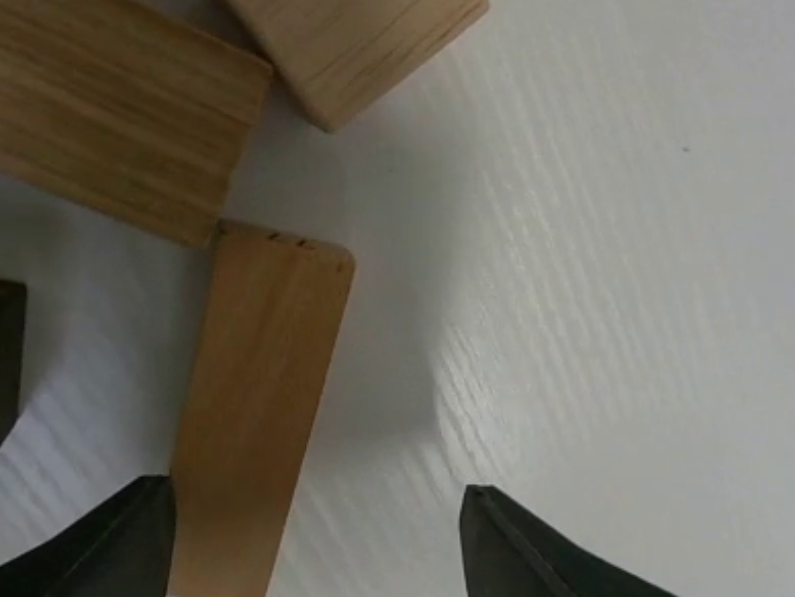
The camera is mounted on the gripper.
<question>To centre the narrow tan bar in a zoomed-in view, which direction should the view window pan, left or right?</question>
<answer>left</answer>
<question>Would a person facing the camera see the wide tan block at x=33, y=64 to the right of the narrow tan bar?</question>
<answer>yes</answer>
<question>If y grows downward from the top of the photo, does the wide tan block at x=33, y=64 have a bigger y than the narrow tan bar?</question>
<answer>no</answer>
